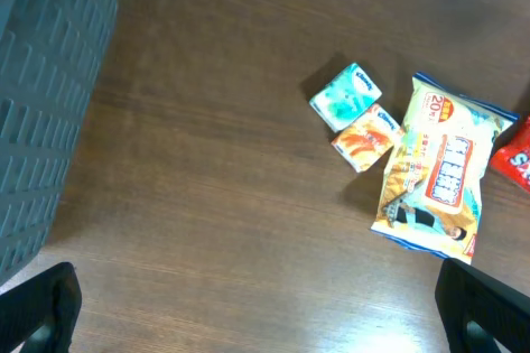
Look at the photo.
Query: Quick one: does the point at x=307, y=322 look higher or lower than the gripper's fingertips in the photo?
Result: lower
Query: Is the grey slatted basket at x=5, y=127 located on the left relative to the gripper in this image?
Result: yes
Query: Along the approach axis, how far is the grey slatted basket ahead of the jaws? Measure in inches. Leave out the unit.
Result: 5.4
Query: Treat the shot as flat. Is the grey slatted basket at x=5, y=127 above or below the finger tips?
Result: above
